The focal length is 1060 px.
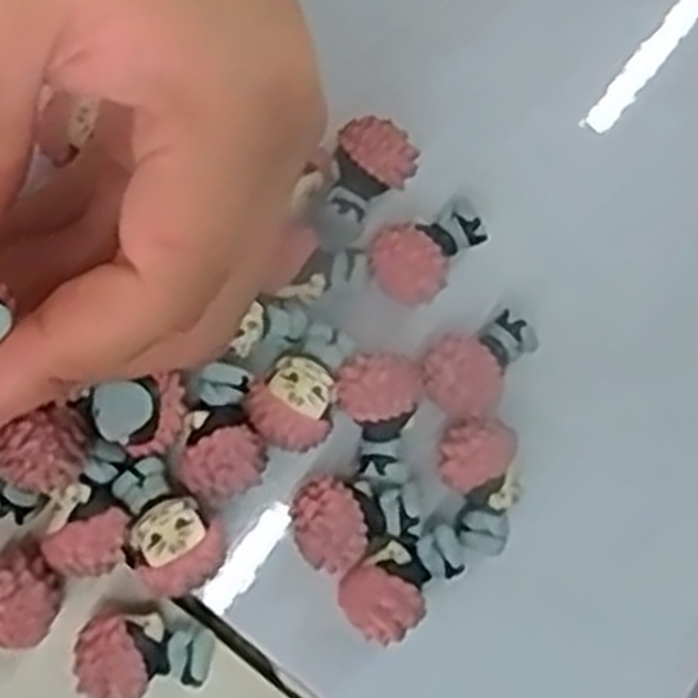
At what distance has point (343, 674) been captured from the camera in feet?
0.84

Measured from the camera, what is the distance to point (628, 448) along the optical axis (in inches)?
10.25

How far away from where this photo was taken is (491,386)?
247 mm

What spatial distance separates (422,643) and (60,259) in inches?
5.09

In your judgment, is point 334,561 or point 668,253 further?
point 668,253

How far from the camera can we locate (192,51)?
15.2cm

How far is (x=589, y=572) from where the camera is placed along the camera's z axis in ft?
0.85

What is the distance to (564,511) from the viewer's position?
0.26 m

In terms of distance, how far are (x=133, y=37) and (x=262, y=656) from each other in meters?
0.15

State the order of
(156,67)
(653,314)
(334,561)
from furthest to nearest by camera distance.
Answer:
(653,314), (334,561), (156,67)

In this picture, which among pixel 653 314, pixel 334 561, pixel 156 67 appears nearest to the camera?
pixel 156 67

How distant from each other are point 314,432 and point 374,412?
0.55 inches

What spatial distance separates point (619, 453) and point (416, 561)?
5.6 centimetres

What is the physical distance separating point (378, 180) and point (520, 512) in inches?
3.34

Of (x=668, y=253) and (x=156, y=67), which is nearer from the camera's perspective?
(x=156, y=67)

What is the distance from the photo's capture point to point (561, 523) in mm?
258

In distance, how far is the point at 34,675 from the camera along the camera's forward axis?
24.6 cm

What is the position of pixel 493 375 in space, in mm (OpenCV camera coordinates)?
(33, 5, 247)

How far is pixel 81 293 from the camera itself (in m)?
0.16

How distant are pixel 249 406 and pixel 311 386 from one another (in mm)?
15

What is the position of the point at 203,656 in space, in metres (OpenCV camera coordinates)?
(-0.032, 0.066, 0.243)

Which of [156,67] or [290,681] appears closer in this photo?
[156,67]

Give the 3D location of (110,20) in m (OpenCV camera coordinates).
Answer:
(-0.036, -0.049, 0.153)
